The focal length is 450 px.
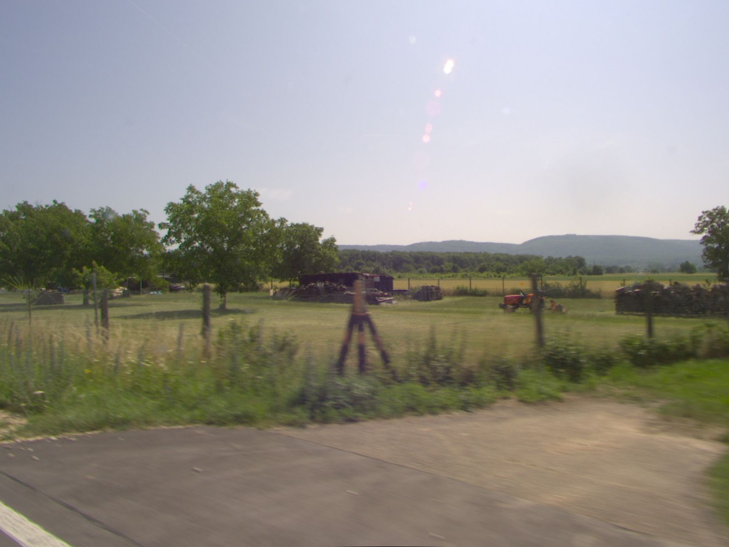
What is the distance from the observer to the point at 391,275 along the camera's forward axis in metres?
43.8

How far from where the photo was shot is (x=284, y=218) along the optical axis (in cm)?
3321

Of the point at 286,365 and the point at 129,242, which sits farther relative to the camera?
the point at 129,242

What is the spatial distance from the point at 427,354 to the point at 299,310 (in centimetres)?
2396

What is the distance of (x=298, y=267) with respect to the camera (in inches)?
1925

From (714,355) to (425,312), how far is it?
17.5 metres

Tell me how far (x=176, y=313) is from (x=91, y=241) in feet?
55.9

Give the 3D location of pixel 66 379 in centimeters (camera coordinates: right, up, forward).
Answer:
(-405, -139, 627)

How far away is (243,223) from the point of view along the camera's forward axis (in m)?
29.3

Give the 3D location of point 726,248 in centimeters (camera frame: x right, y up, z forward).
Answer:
(5811, 390, 6898)

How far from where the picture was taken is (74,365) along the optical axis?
7.45m

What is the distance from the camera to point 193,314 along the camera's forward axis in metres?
28.8

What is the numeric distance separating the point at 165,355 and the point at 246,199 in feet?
79.5

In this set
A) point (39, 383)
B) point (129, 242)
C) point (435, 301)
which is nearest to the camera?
point (39, 383)

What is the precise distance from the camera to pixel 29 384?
6.23 m

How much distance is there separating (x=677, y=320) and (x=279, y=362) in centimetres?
2094

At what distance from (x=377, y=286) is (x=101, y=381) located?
35.0m

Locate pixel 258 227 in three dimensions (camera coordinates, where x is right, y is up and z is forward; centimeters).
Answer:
(-715, 300, 3075)

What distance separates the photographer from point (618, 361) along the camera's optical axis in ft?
29.1

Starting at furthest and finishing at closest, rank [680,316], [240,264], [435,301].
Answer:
[435,301]
[240,264]
[680,316]

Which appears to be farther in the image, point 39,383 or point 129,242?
point 129,242

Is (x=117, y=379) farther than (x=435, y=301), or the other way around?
(x=435, y=301)

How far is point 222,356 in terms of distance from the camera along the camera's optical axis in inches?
249
